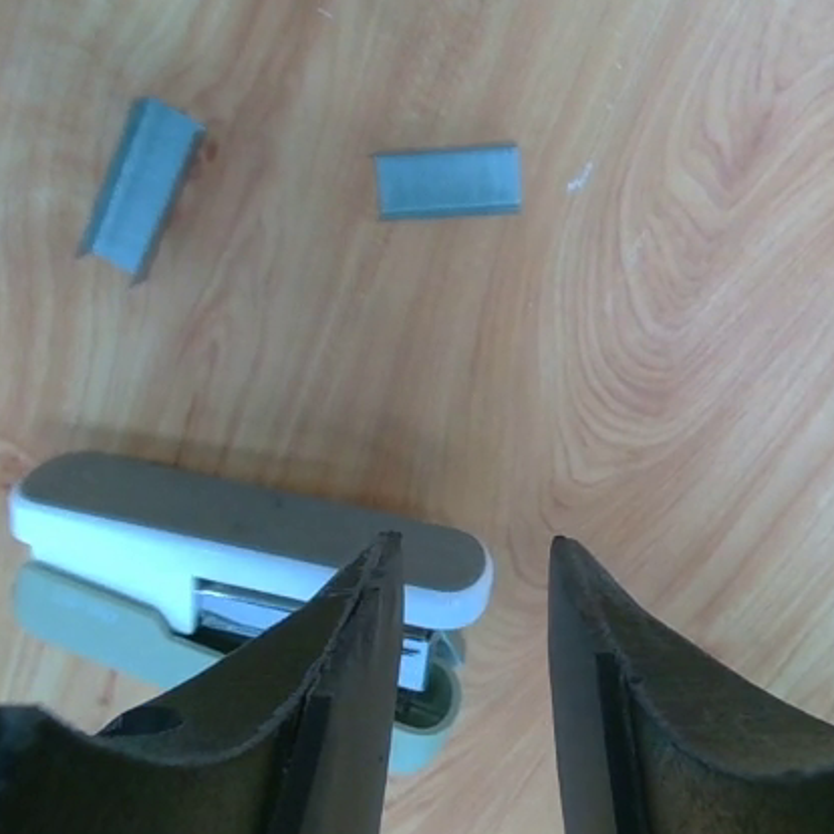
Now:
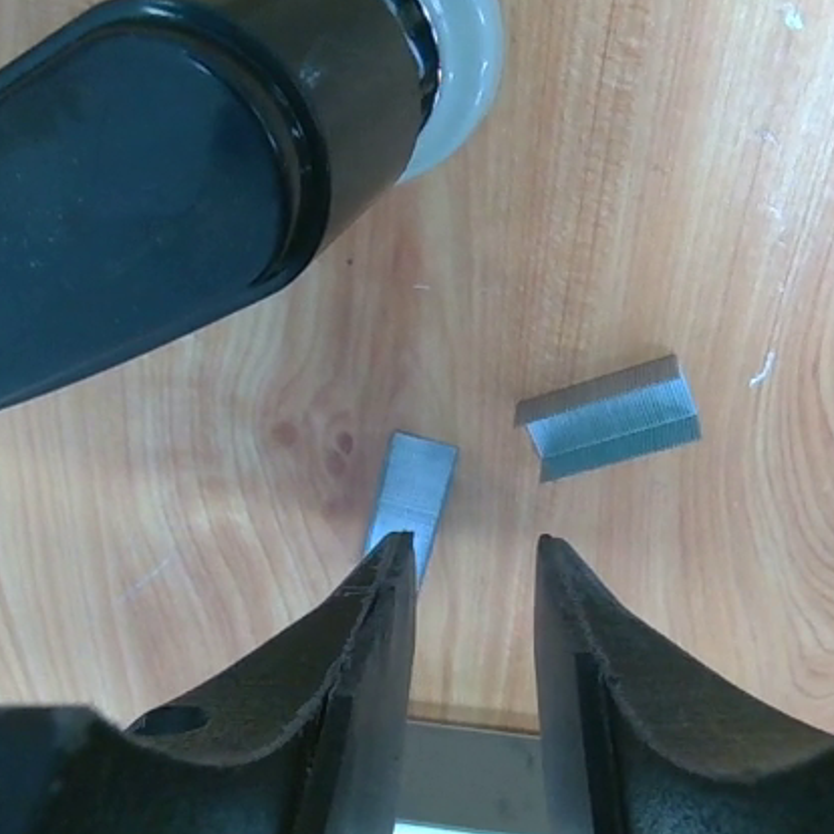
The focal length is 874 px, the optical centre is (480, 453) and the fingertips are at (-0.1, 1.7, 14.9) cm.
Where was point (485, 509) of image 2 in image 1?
[313, 260]
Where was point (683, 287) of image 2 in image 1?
[536, 82]
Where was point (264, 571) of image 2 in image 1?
[85, 273]
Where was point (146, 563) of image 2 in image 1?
out of view
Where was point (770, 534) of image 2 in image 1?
[552, 345]
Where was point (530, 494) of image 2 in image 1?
[361, 246]
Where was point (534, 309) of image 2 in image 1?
[414, 65]
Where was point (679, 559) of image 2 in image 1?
[472, 352]
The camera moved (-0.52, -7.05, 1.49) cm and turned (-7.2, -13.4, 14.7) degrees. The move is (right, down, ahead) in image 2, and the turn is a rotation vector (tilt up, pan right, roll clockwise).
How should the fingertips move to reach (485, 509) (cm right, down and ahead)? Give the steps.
Same point in image 1: (313, 260)
Lens distortion: small
Corrected for the turn = (313, 260) rotated by (7.2, 13.4, -14.7) degrees = (457, 172)
Shift in y = 172 - 509 = -337 px
Pixels from centre = 172 - 453 = -281 px
Depth = (focal length · move down - pixels from centre · move ahead) / shift = (874 · (-7.05) - (-281) · 1.49) / (-337) = (-6161.7 - (-418.69)) / (-337) = -5743.01 / (-337) = 17.0 cm
Right of the camera = (x - centre x) · depth / focal length = (485 - 480) · 17.0 / 874 = 0.1 cm
Down from the camera = (y - centre y) · depth / focal length = (509 - 453) · 17.0 / 874 = 1.1 cm
Offset = (right, down, depth) - fingertips = (0.1, 1.1, 17.0) - (-0.1, 1.7, 14.9) = (0.2, -0.6, 2.1) cm
Between the fingers? no
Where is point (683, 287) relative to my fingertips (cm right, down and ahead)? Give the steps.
Same point in image 1: (536, 82)
Lens distortion: small
Corrected for the turn = (536, 82) rotated by (7.2, 13.4, -14.7) degrees = (634, -99)
Shift in y = -99 - 287 = -386 px
Pixels from centre = -99 - 453 = -552 px
Depth = (focal length · move down - pixels from centre · move ahead) / shift = (874 · (-7.05) - (-552) · 1.49) / (-386) = (-6161.7 - (-822.48)) / (-386) = -5339.22 / (-386) = 13.8 cm
Right of the camera = (x - centre x) · depth / focal length = (683 - 480) · 13.8 / 874 = 3.2 cm
Down from the camera = (y - centre y) · depth / focal length = (287 - 453) · 13.8 / 874 = -2.6 cm
Offset = (right, down, depth) - fingertips = (3.2, -2.6, 13.8) - (-0.1, 1.7, 14.9) = (3.3, -4.3, -1.1) cm
Between the fingers? no
